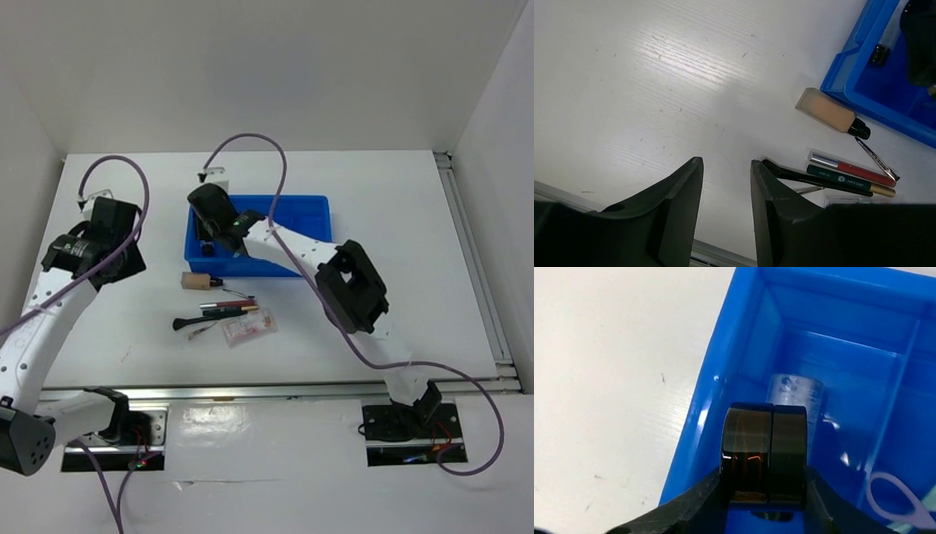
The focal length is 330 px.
Ignoring sideways offset, the blue tray at (704, 400) is ahead of the fingertips along the tool axis by 32 mm.
From the hand's current position, the blue tray at (704, 400) is to the left.
The distance separating the small dark round compact at (763, 442) from the fingertips is 32 mm.
